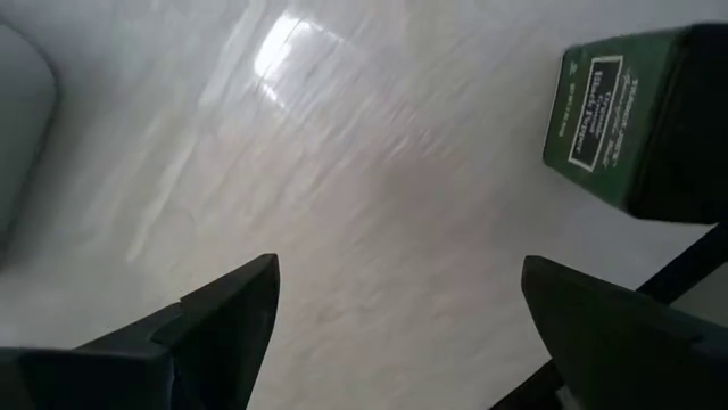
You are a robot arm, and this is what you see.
[INFO] the green label left-right offset from the fingertips: Right: 7.9cm.
[INFO] the green label offset from the gripper tips along pointing direction: 3.4cm.
[INFO] gripper-frame up/down to the green label: Up: 3.9cm.
